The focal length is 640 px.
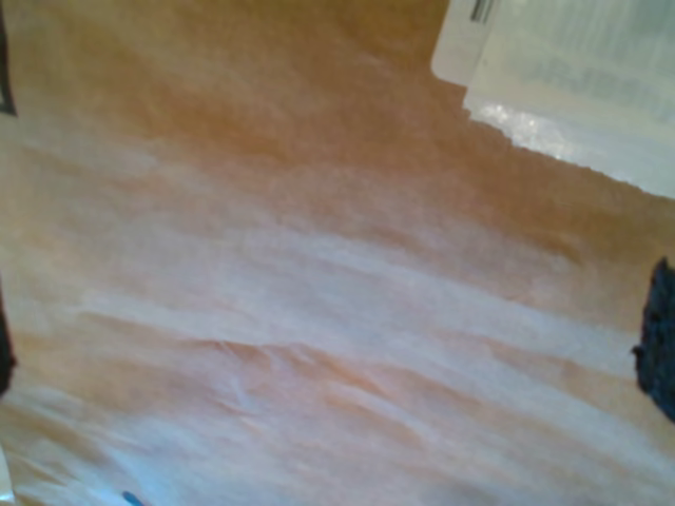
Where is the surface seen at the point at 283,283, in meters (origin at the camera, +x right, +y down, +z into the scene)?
(-0.016, 0.008, 0.196)

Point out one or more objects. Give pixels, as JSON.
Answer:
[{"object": "white label", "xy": [570, 74]}]

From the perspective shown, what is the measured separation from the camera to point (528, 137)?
13.8cm

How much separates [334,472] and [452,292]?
0.405 feet

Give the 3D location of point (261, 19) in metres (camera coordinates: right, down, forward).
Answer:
(-0.016, -0.051, 0.140)

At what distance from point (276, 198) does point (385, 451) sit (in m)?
0.12

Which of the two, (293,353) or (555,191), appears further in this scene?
(293,353)

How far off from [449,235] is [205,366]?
12.2 centimetres

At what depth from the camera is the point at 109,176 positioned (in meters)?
0.18

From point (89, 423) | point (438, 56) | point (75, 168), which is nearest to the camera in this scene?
point (438, 56)

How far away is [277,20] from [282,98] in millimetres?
18

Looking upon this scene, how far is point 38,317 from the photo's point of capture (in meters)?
0.25

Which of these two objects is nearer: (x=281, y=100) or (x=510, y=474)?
(x=281, y=100)

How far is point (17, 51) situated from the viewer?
0.530 ft

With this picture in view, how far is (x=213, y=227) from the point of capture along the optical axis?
18.6cm

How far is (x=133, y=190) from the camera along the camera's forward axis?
0.18 m

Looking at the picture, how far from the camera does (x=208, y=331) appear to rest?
0.740ft

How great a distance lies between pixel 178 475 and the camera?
0.31 meters
